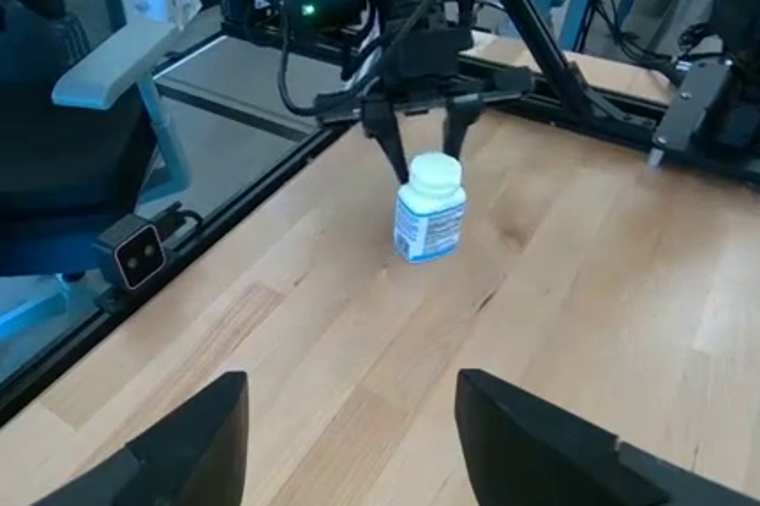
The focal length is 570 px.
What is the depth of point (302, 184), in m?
0.578
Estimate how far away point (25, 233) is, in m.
0.997
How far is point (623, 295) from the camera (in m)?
0.459
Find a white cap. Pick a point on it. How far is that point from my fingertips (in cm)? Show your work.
Where the fingertips would meet: pixel (360, 400), depth ≈ 10.9 cm
White cap: pixel (438, 170), depth ≈ 45.0 cm
Ahead = object depth − fingertip depth = 45.0 − 10.9 = 34.1 cm
Right of the fingertips ≈ 9.4 cm
Down from the fingertips ≈ -12.4 cm
Distance = √(ahead² + right² + down²) = √(34.1² + 9.4² + (-12.4)²) = 37.5 cm
